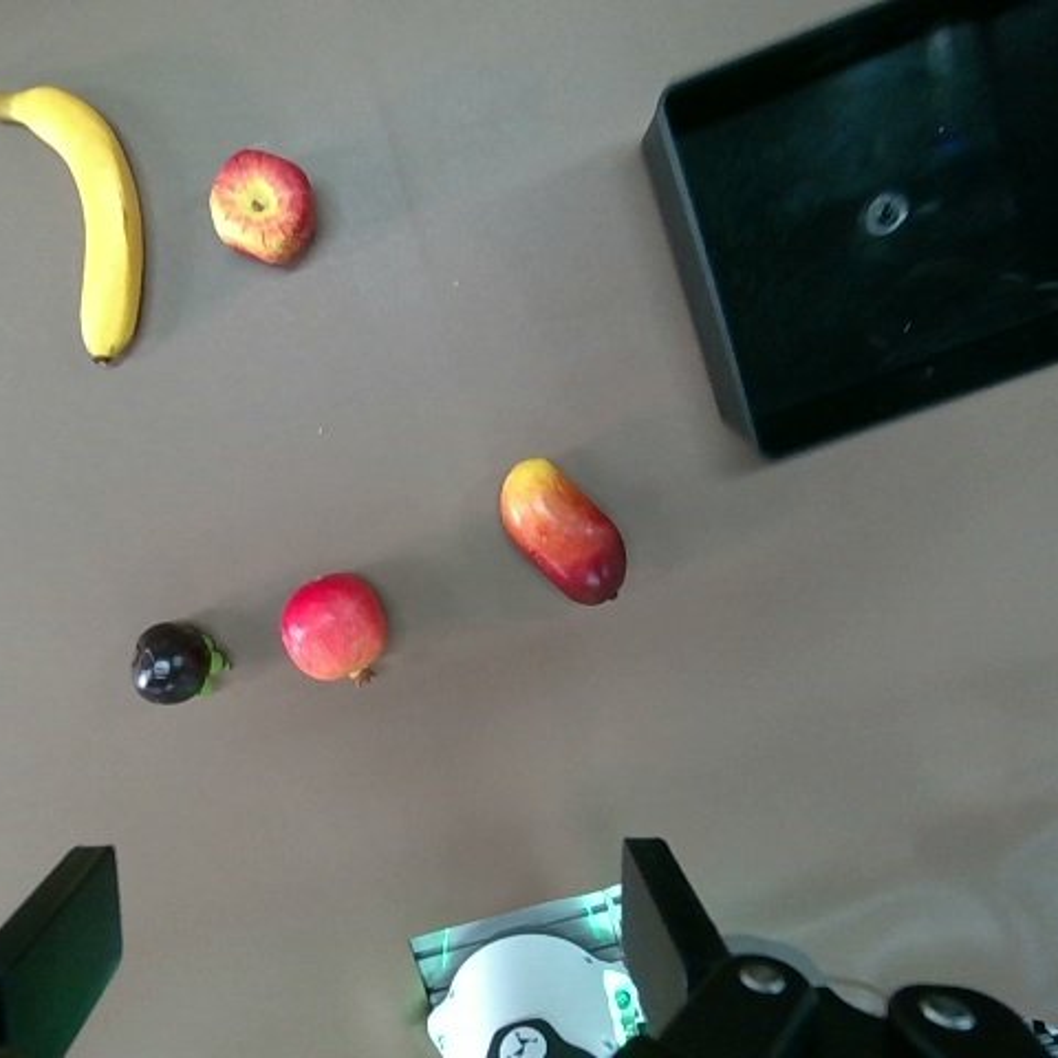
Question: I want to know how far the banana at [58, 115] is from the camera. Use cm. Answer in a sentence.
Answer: Seen from the camera, the banana at [58, 115] lies at a depth of 57.7 cm.

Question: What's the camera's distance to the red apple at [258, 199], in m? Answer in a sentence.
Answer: The red apple at [258, 199] lies at roughly 0.557 m from the camera.

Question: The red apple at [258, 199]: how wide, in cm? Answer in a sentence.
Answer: Edge to edge, the red apple at [258, 199] spans 7.0 cm.

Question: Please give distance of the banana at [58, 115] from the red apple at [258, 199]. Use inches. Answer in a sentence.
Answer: Between the banana at [58, 115] and the red apple at [258, 199], the distance is 6.2 in.

